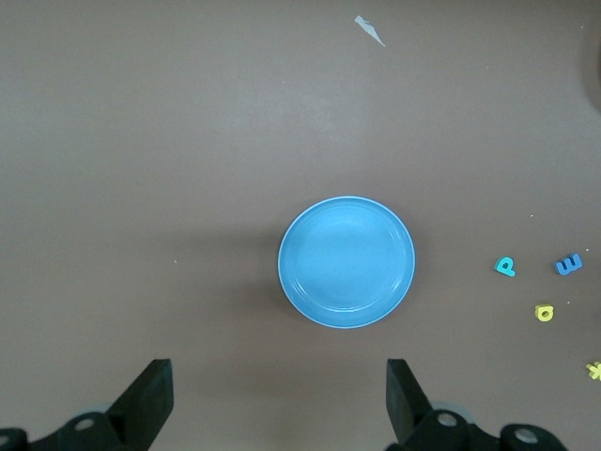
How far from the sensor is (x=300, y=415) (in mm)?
588

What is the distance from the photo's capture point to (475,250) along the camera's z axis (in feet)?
1.805

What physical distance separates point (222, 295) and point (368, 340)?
23.8cm

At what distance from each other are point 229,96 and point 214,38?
0.078m

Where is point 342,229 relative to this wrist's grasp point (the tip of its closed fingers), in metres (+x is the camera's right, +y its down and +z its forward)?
(0.067, -0.062, 0.367)

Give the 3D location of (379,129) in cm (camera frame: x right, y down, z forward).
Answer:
(10.8, -14.3, 51.6)

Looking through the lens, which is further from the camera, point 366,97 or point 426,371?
point 426,371

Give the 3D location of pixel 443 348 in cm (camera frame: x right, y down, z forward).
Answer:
(22.3, 18.8, 57.6)

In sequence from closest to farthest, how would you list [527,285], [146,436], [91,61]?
[146,436], [91,61], [527,285]

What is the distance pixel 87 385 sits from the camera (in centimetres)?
57.0

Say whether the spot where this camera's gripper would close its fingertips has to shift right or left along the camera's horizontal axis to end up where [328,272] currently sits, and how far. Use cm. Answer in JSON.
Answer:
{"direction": "right", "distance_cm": 4.7}

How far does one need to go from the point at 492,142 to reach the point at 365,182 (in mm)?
192

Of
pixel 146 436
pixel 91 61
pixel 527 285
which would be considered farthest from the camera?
pixel 527 285

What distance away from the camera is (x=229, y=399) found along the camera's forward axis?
580 mm

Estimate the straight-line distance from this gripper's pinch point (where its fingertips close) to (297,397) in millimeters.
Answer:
467

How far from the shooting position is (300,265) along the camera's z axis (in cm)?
53.6

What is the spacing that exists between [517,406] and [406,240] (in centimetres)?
35.6

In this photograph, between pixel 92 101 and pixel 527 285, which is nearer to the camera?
pixel 92 101

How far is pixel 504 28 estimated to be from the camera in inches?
19.60

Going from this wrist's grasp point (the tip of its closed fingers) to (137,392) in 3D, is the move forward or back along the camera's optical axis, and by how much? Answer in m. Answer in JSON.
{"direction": "back", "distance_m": 0.043}

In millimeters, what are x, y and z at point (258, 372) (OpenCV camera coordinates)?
(-71, 226, 574)

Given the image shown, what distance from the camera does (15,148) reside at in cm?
50.7

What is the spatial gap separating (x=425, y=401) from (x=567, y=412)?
0.678 meters

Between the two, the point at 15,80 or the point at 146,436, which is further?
the point at 15,80

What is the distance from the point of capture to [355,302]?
54.9 centimetres

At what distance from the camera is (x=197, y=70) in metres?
0.496

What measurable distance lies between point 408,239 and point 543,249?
22.2 cm
